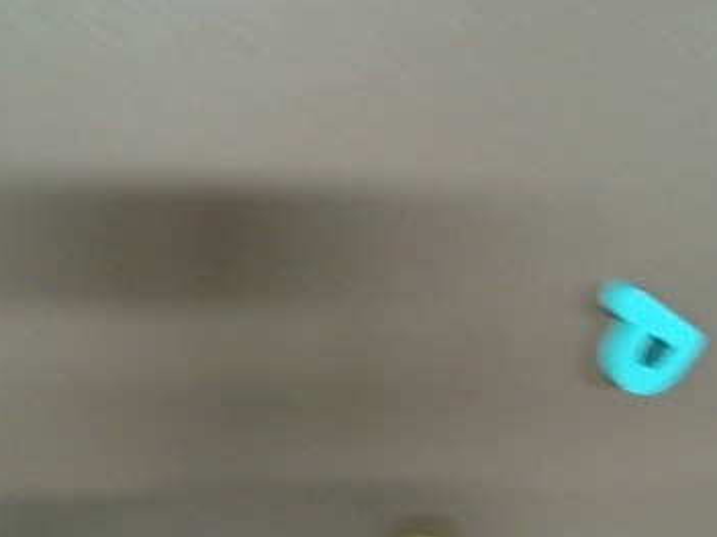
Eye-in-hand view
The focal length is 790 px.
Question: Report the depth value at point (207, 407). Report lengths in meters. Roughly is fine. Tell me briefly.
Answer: Point (207, 407) is at a depth of 0.22 m.

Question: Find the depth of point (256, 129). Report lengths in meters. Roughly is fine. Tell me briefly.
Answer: Point (256, 129) is at a depth of 0.20 m.

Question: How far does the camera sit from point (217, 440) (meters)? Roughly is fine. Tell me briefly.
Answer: By my estimate, point (217, 440) is 0.22 m from the camera.

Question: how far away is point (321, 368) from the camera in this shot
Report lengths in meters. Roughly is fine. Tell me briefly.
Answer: Point (321, 368) sits 0.22 m from the camera.

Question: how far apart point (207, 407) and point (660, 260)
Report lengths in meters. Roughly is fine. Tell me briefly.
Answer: As the crow flies, point (207, 407) to point (660, 260) is 0.14 m.

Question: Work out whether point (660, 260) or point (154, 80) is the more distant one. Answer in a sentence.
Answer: Looking at point (660, 260) and point (154, 80), the one further back is point (660, 260).

